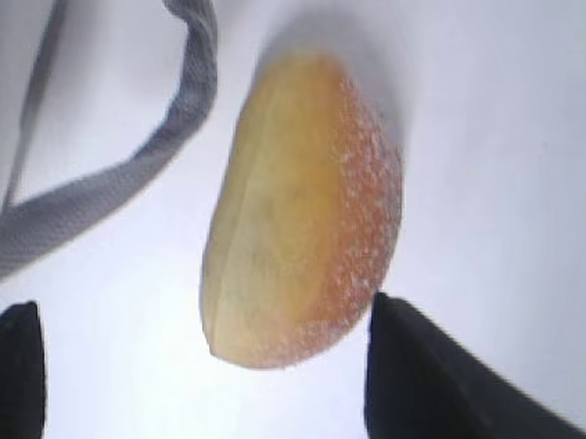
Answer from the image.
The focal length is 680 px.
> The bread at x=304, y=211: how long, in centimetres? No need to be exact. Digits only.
11
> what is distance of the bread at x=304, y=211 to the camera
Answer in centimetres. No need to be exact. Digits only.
21
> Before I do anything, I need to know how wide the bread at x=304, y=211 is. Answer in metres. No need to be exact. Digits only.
0.06
